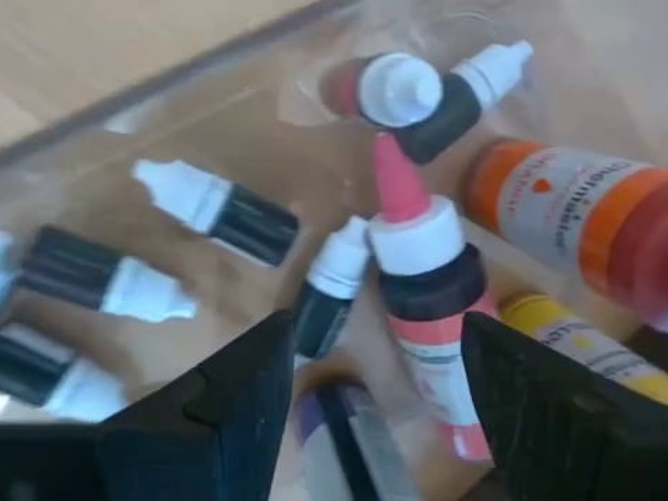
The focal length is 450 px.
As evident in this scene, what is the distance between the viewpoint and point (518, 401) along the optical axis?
7.6cm

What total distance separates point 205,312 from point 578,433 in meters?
0.121

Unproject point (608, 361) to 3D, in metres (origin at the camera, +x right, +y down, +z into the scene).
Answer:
(0.082, 0.033, 0.133)

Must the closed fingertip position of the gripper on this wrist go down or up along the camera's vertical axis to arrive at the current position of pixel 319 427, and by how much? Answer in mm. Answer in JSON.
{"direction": "down", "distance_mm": 43}

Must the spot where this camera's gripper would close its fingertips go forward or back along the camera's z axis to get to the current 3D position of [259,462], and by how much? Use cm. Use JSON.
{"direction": "back", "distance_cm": 3.9}

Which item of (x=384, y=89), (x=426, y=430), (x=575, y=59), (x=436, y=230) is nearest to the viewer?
(x=384, y=89)

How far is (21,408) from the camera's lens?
150 mm

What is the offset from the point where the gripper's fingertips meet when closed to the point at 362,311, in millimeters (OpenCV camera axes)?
(0, 4, 59)

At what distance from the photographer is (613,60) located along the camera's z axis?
0.505 ft

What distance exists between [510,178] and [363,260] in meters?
0.051

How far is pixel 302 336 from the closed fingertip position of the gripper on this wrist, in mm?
46

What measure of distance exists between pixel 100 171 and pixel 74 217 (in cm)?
1.6

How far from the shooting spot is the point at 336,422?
155 millimetres

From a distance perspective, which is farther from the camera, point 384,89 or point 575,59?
point 575,59

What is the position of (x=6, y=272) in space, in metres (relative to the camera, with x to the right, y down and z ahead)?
(-0.091, 0.006, 0.125)

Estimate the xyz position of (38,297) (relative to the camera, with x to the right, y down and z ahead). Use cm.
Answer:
(-9.1, 1.4, 13.9)

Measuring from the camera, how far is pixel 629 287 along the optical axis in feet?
0.323

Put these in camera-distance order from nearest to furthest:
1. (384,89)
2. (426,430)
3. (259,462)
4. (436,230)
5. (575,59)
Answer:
(259,462), (384,89), (436,230), (575,59), (426,430)

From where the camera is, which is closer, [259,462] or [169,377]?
[259,462]

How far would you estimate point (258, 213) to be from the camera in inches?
5.38

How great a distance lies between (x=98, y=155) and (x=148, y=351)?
67mm

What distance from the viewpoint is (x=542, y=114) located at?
15.6 centimetres

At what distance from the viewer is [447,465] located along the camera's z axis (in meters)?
0.204

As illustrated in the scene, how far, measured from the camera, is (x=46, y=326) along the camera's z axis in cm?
14.3

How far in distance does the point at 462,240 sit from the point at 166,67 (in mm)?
99

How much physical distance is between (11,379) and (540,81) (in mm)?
190

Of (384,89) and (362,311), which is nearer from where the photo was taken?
(384,89)
